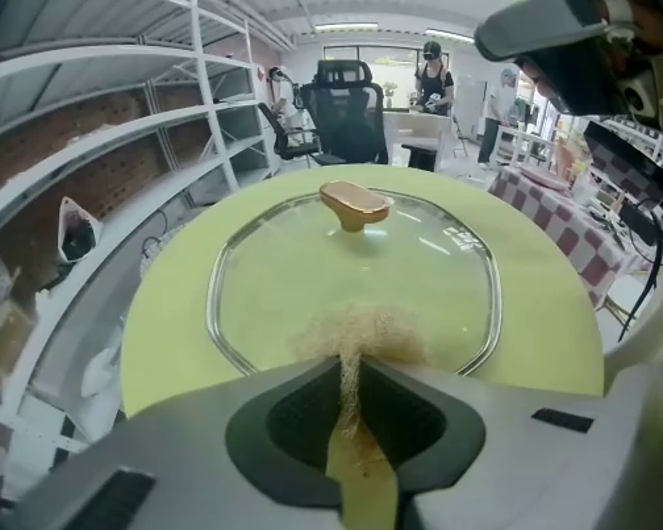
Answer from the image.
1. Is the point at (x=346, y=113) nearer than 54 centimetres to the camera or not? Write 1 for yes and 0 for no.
0
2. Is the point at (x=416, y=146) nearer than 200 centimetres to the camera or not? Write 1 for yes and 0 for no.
1
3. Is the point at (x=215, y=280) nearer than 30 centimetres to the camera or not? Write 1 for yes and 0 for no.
1
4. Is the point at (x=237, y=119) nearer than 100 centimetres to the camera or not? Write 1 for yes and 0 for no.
0
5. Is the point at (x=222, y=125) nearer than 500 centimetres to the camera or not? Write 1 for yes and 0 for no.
1
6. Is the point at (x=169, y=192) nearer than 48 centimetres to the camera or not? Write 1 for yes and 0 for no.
0
